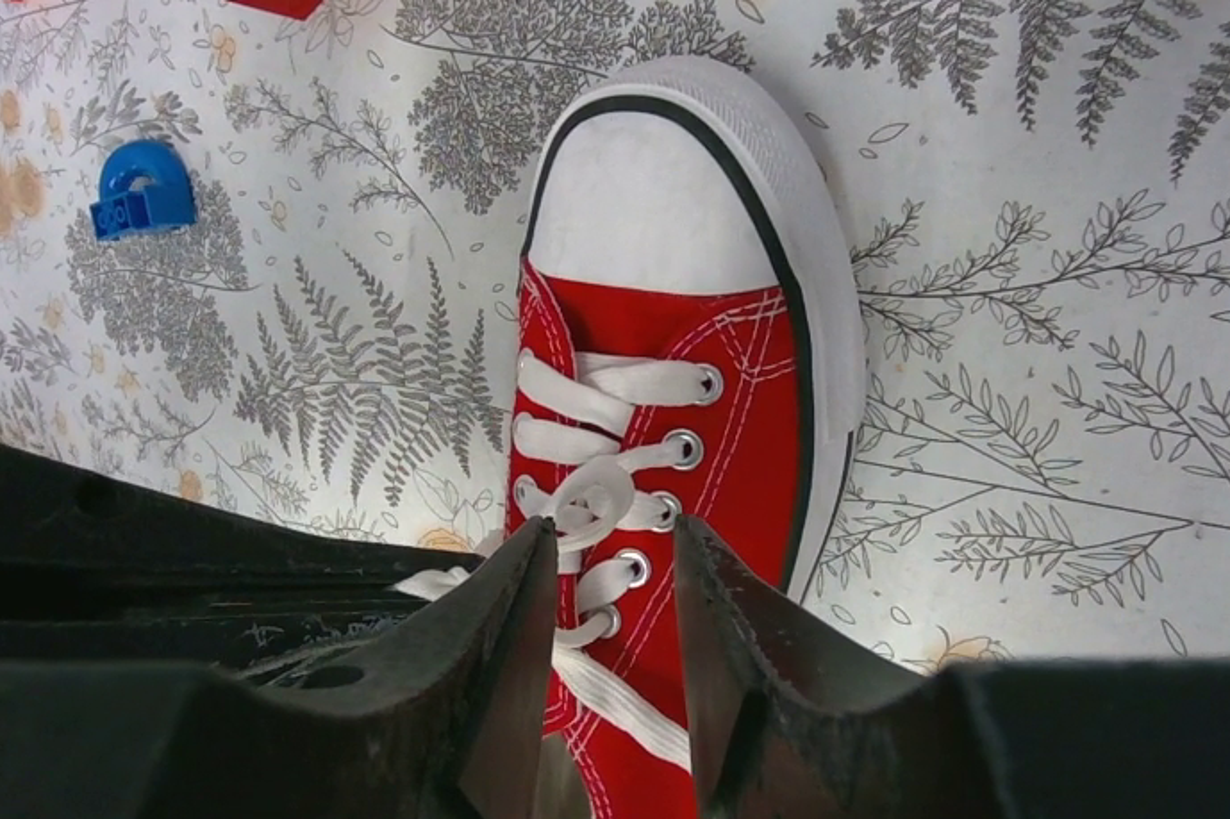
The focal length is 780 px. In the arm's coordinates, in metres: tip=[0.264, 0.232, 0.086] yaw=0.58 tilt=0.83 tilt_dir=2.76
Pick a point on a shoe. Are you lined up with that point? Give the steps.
Shoe: pixel (691, 322)
Going straight down, the gripper lands at: (702, 482)
Error right in the image ≈ -0.004 m
Error up in the image ≈ 0.037 m
Image right, in the arm's axes = (cos(yaw), sin(yaw)) = (cos(0.58), sin(0.58)) = (0.836, 0.548)
Image up, in the arm's axes = (-sin(yaw), cos(yaw)) = (-0.548, 0.836)
Move = error right * image right + error up * image up = -0.004 * (0.836, 0.548) + 0.037 * (-0.548, 0.836) = (-0.024, 0.029) m
New position = tip + move = (0.264, 0.232) + (-0.024, 0.029) = (0.240, 0.261) m
Distance to move = sqrt((-0.024)^2 + 0.029^2) = 0.038 m
Lined up (within 0.02 m)? 0.038 >= 0.02, so no
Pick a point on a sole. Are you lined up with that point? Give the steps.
Sole: pixel (702, 88)
Going straight down, the gripper lands at: (702, 482)
Error right in the image ≈ -0.005 m
Error up in the image ≈ 0.088 m
Image right, in the arm's axes = (cos(yaw), sin(yaw)) = (cos(0.58), sin(0.58)) = (0.836, 0.548)
Image up, in the arm's axes = (-sin(yaw), cos(yaw)) = (-0.548, 0.836)
Move = error right * image right + error up * image up = -0.005 * (0.836, 0.548) + 0.088 * (-0.548, 0.836) = (-0.052, 0.071) m
New position = tip + move = (0.264, 0.232) + (-0.052, 0.071) = (0.212, 0.303) m
Distance to move = sqrt((-0.052)^2 + 0.071^2) = 0.088 m
Lined up (within 0.02 m)? 0.088 >= 0.02, so no
